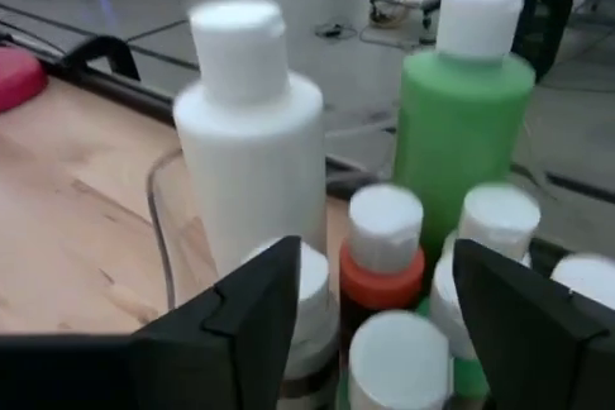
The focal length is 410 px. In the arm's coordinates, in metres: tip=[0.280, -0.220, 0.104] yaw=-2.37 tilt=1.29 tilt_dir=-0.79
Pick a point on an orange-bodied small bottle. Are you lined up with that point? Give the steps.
Orange-bodied small bottle: at (381, 258)
Spot straight below the gripper: (378, 302)
Error right in the image ≈ 0.003 m
Error up in the image ≈ 0.026 m
Image right, in the arm's axes = (cos(yaw), sin(yaw)) = (cos(-2.37), sin(-2.37)) = (-0.717, -0.697)
Image up, in the arm's axes = (-sin(yaw), cos(yaw)) = (0.697, -0.717)
Move = error right × image right + error up × image up = 0.003 × (-0.717, -0.697) + 0.026 × (0.697, -0.717) = (0.016, -0.021) m
Goal = tip + move = (0.280, -0.220) + (0.016, -0.021) = (0.296, -0.241) m
Distance to move = √(0.016² + (-0.021)²) = 0.026 m
Lined up (within 0.02 m)? 0.026 ≥ 0.02, so no
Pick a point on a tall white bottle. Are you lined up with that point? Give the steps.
Tall white bottle: at (249, 144)
Spot straight below the gripper: (378, 302)
Error right in the image ≈ -0.036 m
Error up in the image ≈ 0.027 m
Image right, in the arm's axes = (cos(yaw), sin(yaw)) = (cos(-2.37), sin(-2.37)) = (-0.717, -0.697)
Image up, in the arm's axes = (-sin(yaw), cos(yaw)) = (0.697, -0.717)
Move = error right × image right + error up × image up = -0.036 × (-0.717, -0.697) + 0.027 × (0.697, -0.717) = (0.045, 0.006) m
Goal = tip + move = (0.280, -0.220) + (0.045, 0.006) = (0.325, -0.214) m
Distance to move = √(0.045² + 0.006²) = 0.045 m
Lined up (within 0.02 m)? 0.045 ≥ 0.02, so no
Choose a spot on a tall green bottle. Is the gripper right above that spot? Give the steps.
Tall green bottle: at (461, 119)
Spot straight below the gripper: (378, 302)
Error right in the image ≈ 0.032 m
Error up in the image ≈ 0.053 m
Image right, in the arm's axes = (cos(yaw), sin(yaw)) = (cos(-2.37), sin(-2.37)) = (-0.717, -0.697)
Image up, in the arm's axes = (-sin(yaw), cos(yaw)) = (0.697, -0.717)
Move = error right × image right + error up × image up = 0.032 × (-0.717, -0.697) + 0.053 × (0.697, -0.717) = (0.014, -0.060) m
Goal = tip + move = (0.280, -0.220) + (0.014, -0.060) = (0.294, -0.280) m
Distance to move = √(0.014² + (-0.060)²) = 0.062 m
Lined up (within 0.02 m)? 0.062 ≥ 0.02, so no
